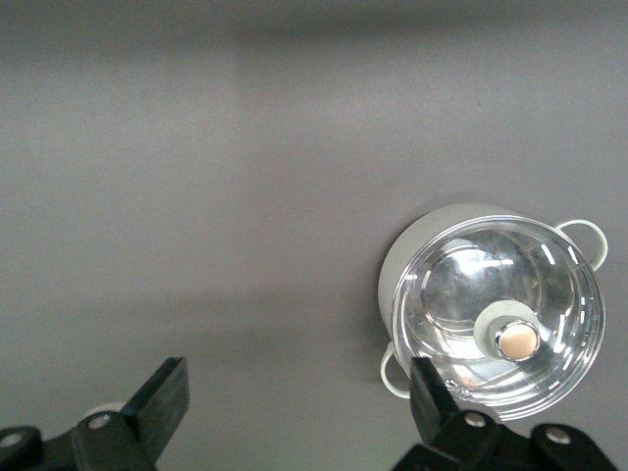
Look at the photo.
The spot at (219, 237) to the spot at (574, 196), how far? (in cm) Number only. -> 52.1
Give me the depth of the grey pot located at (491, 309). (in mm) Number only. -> 402
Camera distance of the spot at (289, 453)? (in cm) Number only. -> 62.4
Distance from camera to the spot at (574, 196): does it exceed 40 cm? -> Yes.
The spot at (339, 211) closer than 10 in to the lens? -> No.
